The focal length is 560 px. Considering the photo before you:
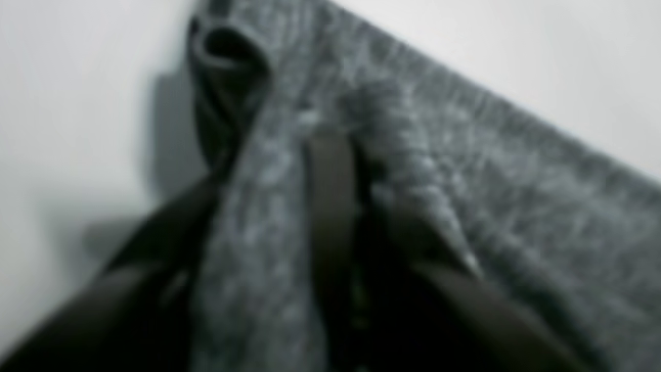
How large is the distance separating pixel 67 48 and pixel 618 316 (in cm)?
15.6

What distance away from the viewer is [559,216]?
0.150 meters

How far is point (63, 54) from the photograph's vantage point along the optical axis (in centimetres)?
12.8

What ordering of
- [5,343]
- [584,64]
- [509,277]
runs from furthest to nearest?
[584,64], [509,277], [5,343]

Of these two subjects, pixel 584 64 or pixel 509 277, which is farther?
pixel 584 64

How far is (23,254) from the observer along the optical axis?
117 mm

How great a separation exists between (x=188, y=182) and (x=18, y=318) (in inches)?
1.87

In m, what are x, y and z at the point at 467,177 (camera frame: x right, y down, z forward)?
(0.034, -0.002, 0.141)

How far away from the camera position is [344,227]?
4.01 inches

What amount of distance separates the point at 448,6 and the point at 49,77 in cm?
11.1

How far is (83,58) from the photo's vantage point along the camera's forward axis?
5.09 inches

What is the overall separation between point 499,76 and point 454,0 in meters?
0.026

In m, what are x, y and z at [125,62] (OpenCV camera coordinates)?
(-0.050, -0.030, 0.132)

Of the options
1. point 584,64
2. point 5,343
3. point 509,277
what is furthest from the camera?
point 584,64

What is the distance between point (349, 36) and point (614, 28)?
10.2cm

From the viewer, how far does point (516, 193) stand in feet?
0.480

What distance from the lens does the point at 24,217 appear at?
11.9cm

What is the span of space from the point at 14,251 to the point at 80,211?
1.6 cm

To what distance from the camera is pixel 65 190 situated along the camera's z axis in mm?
123

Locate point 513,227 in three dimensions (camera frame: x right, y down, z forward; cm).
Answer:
(4.6, 1.1, 14.4)

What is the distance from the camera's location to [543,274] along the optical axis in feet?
0.476

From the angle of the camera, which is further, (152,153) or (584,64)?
(584,64)
